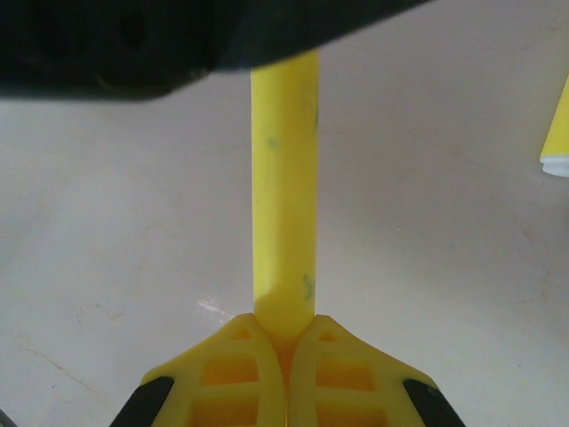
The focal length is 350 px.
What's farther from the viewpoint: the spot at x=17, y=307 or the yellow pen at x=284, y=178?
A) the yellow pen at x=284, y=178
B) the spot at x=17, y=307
B) the spot at x=17, y=307
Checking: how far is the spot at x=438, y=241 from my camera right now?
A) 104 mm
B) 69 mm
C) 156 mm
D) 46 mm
C) 156 mm
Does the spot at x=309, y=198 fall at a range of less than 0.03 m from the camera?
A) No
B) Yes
A) No
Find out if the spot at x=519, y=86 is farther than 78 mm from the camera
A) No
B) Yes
B) Yes
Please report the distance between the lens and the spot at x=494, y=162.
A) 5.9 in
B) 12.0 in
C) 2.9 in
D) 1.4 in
A) 5.9 in
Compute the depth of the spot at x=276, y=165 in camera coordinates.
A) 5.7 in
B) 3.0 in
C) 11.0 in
B) 3.0 in
